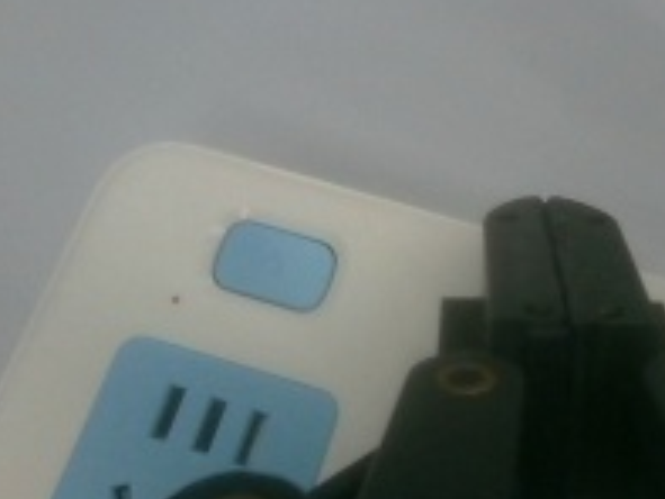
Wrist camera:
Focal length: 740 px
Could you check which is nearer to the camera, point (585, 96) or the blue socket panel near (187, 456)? It's the blue socket panel near (187, 456).
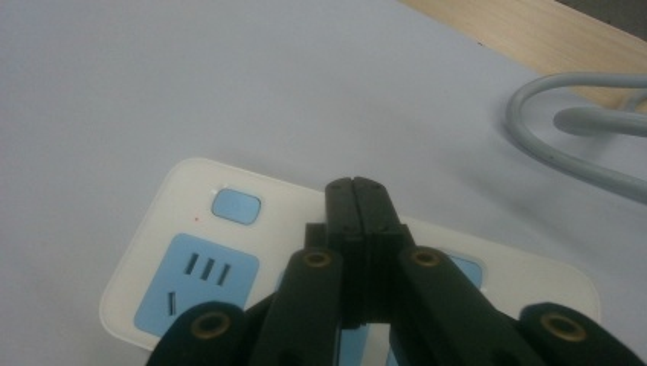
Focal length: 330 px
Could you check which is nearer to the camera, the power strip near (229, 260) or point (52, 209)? It's the power strip near (229, 260).
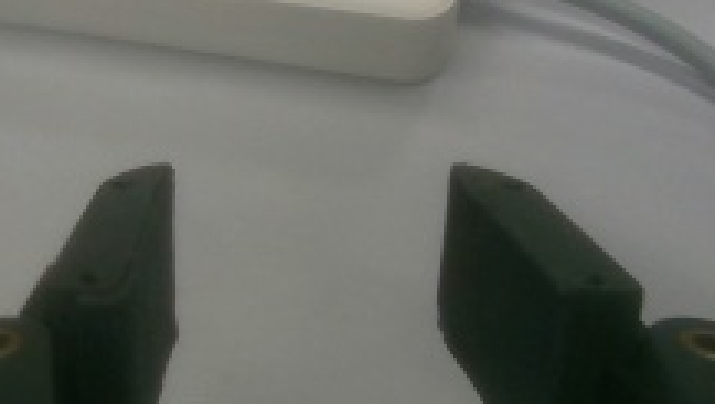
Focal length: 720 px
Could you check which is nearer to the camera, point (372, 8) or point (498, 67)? It's point (372, 8).
